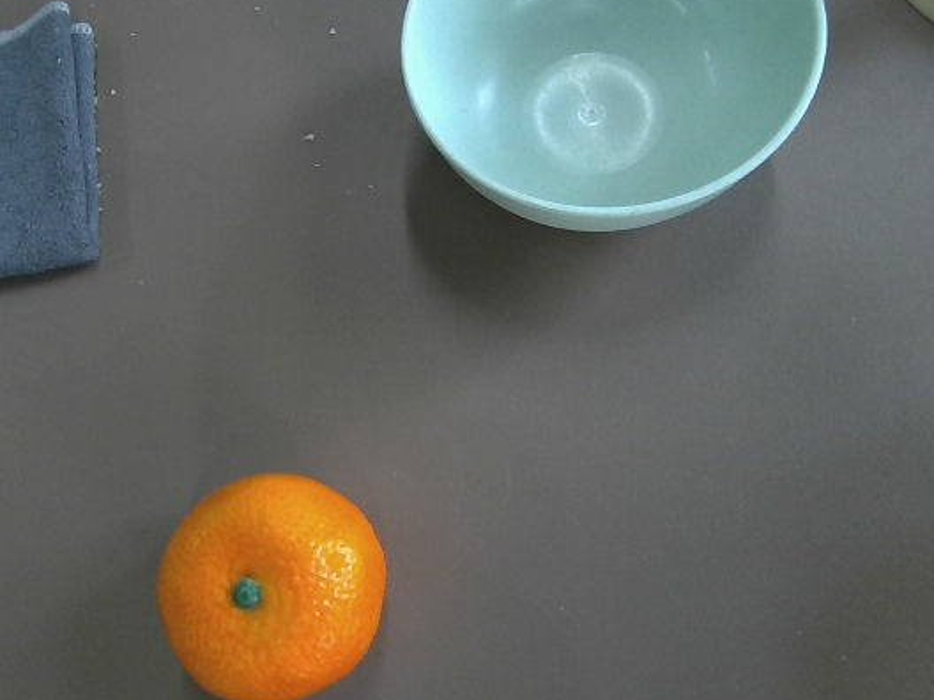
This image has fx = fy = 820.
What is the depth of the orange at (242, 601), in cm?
24.6
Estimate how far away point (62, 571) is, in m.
0.31
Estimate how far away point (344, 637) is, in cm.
24.0
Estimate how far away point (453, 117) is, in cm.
29.7
